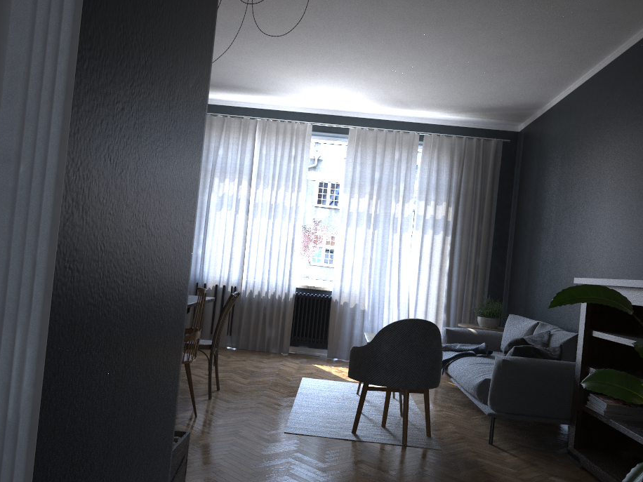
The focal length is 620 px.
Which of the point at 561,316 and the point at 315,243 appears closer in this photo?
the point at 561,316

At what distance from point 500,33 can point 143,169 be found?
406cm

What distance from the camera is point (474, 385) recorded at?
4493 mm

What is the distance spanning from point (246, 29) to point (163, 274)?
401cm

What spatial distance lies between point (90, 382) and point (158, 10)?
866 mm

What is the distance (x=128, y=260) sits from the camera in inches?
56.4

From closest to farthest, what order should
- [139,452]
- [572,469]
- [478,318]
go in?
[139,452]
[572,469]
[478,318]

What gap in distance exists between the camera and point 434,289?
7.37 metres

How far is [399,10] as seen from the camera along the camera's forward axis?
459 cm

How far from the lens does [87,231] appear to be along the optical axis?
46.7 inches

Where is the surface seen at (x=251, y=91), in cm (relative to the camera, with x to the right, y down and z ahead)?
(-80, -171, 717)

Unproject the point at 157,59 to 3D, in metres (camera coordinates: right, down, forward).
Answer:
(-0.40, -0.44, 1.51)

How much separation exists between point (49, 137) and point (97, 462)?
78 centimetres

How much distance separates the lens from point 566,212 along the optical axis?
225 inches

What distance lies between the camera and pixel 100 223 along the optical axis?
48.9 inches

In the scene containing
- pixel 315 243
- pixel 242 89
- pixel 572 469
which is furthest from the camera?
pixel 315 243

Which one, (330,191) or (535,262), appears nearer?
(535,262)

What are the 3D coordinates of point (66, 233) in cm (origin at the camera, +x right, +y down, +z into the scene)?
(-45, -1, 110)

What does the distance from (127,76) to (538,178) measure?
6.00 meters

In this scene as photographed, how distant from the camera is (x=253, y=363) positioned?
651 centimetres

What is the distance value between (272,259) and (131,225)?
5.98m

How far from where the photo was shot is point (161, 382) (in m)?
1.81

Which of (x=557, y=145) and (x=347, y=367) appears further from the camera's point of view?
(x=347, y=367)
